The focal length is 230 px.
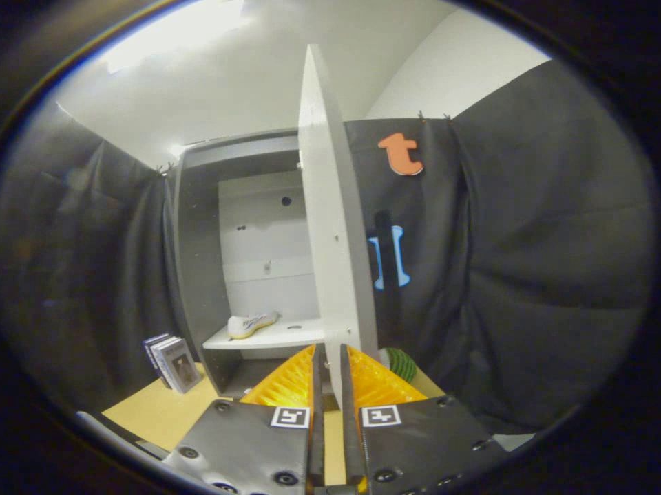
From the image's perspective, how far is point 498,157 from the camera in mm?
694

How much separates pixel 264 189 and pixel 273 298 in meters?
0.465

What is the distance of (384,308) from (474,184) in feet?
2.610

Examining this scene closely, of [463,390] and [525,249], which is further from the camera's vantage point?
[463,390]

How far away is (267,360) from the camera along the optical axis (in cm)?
73.6

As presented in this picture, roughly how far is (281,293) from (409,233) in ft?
2.029

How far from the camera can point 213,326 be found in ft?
1.878

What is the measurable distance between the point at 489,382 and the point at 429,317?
585mm

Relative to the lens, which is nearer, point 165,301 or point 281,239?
point 281,239

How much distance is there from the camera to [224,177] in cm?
72.4

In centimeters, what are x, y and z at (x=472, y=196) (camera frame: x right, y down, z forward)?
(66.2, -28.3, 88.2)

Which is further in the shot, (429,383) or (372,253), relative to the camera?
(372,253)

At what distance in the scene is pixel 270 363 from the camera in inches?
27.94

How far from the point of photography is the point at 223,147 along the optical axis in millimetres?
525

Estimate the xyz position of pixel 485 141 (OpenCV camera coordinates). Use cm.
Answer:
(70.1, -56.8, 73.4)

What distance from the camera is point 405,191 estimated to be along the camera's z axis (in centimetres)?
96.5

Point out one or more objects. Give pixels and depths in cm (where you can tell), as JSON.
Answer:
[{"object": "shoe cabinet door", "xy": [331, 206]}, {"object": "tabletop", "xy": [161, 412]}, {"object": "inner shelf", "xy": [272, 338], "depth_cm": 52.1}]

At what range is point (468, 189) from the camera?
90.7 centimetres
